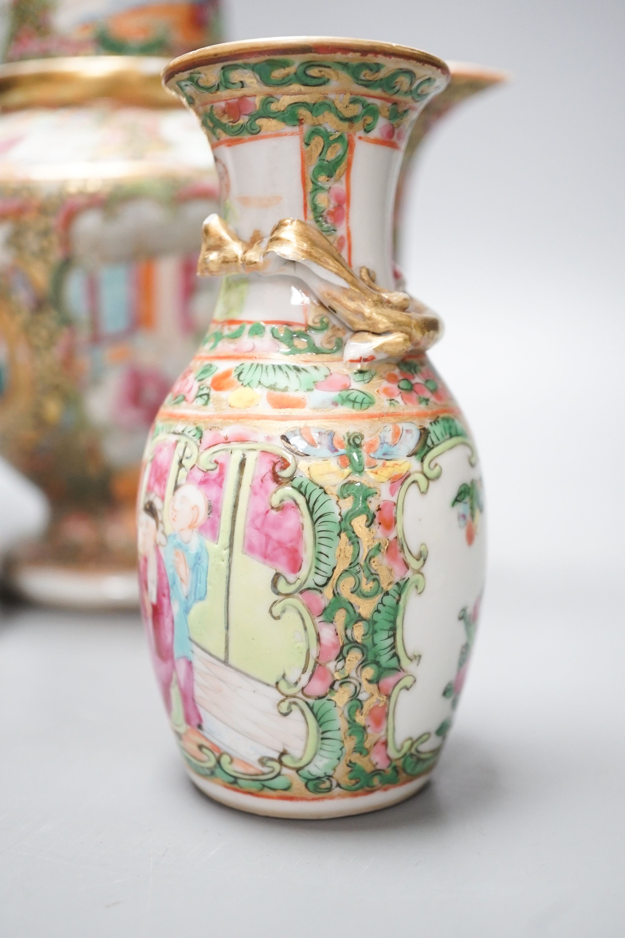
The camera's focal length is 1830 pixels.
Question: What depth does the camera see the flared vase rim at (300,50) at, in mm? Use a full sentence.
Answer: The camera depth at the flared vase rim at (300,50) is 319 millimetres.

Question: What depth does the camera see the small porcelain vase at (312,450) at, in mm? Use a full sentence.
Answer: The camera depth at the small porcelain vase at (312,450) is 325 millimetres.

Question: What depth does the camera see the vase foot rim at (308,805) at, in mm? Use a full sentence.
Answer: The camera depth at the vase foot rim at (308,805) is 338 millimetres.

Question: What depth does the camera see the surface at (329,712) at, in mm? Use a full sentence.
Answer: The camera depth at the surface at (329,712) is 330 millimetres.

